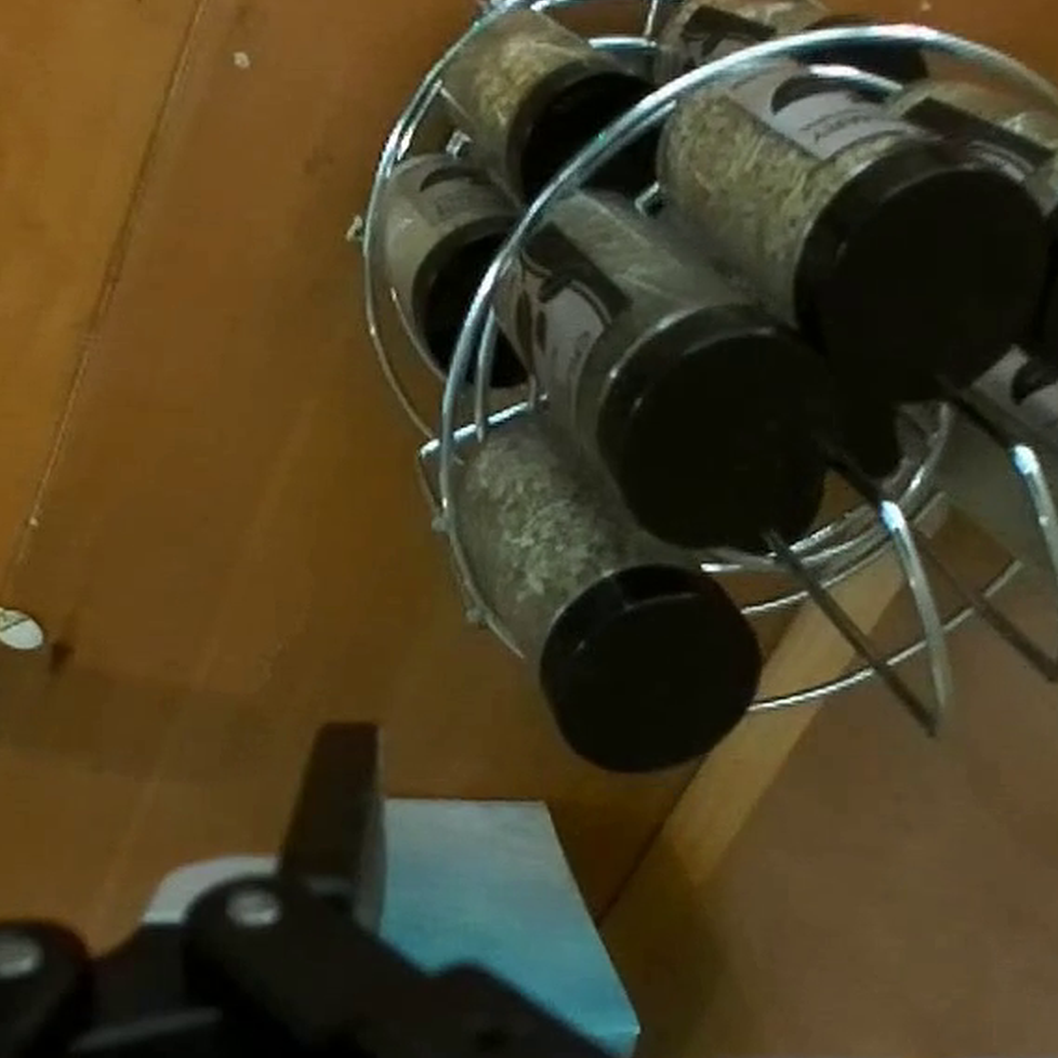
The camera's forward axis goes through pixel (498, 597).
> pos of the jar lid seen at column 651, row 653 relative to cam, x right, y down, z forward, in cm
(2.8, 1.0, 25.7)
